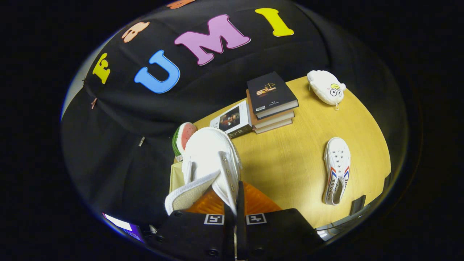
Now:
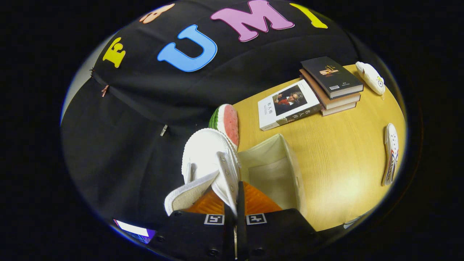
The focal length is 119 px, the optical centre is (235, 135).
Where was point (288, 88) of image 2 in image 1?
[232, 109]
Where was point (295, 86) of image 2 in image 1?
[237, 107]
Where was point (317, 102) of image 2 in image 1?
[246, 122]
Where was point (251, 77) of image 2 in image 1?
[209, 97]
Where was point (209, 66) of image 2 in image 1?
[174, 89]
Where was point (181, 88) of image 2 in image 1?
[154, 106]
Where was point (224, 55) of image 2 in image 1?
[186, 78]
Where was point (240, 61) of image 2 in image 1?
[199, 84]
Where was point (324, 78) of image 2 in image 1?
[257, 98]
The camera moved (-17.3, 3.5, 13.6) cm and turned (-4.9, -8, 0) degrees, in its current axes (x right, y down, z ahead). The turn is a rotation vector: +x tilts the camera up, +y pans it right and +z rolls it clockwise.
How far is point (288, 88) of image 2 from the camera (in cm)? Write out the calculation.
In image 1: (232, 109)
Lens distortion: too large to triangulate
Depth by eye ≈ 46.4 cm
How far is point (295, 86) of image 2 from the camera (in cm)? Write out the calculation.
In image 1: (237, 107)
Lens distortion: too large to triangulate
Depth by eye ≈ 43.5 cm
